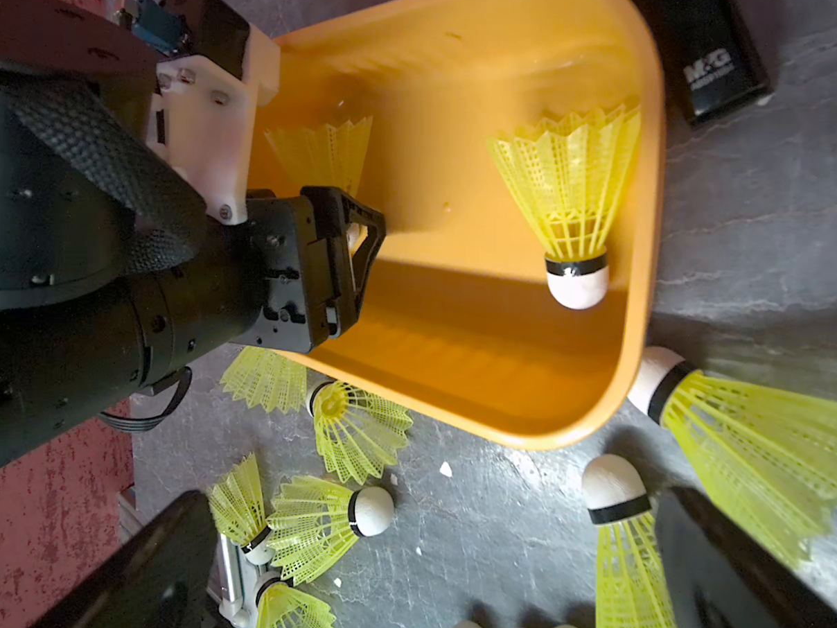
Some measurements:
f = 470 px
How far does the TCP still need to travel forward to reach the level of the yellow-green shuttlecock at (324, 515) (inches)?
Approximately 5.6 in.

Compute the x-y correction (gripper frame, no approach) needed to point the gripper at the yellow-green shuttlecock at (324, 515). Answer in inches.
2.9 in to the left, then 7.7 in down.

